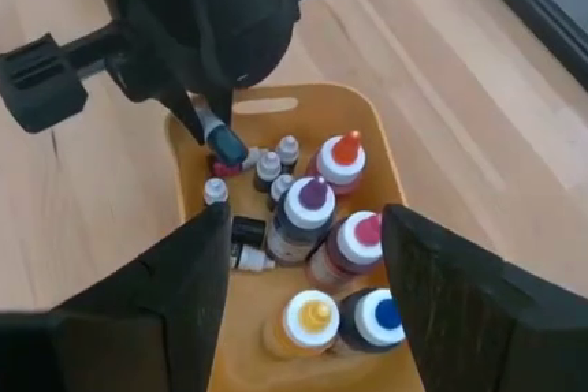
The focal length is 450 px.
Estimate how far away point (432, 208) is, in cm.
36.4
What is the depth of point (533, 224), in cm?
36.7
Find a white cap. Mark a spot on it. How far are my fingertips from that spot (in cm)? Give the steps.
Where the fingertips would meet: pixel (313, 234), depth ≈ 10.9 cm
White cap: pixel (376, 314), depth ≈ 22.5 cm
Forward = object depth - fingertip depth = 22.5 - 10.9 = 11.6 cm
Right of the fingertips ≈ 4.3 cm
Down from the fingertips ≈ 6.0 cm
Total distance = √(forward² + right² + down²) = √(11.6² + 4.3² + 6.0²) = 13.7 cm
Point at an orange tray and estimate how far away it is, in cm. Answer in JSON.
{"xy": [313, 111], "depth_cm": 32.6}
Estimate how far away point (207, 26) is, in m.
0.18
